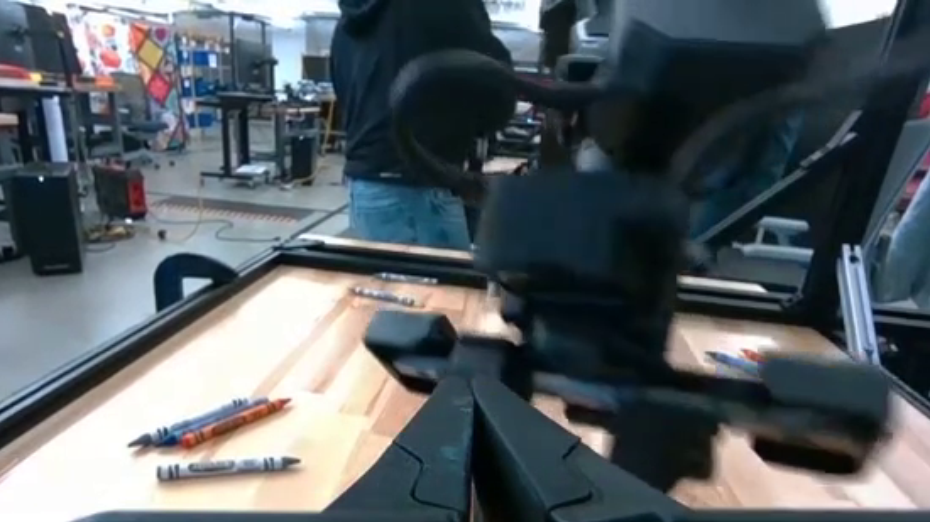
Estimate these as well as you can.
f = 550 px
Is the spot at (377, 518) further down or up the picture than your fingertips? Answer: down
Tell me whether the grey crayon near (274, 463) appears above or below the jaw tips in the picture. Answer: below
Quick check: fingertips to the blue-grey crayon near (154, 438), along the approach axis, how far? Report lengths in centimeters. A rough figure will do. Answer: 24
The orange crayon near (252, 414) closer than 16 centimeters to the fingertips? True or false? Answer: false
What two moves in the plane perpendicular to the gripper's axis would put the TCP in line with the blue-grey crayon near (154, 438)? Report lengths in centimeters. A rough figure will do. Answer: left 20; down 16
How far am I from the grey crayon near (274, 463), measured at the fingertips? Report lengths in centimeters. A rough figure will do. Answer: 30
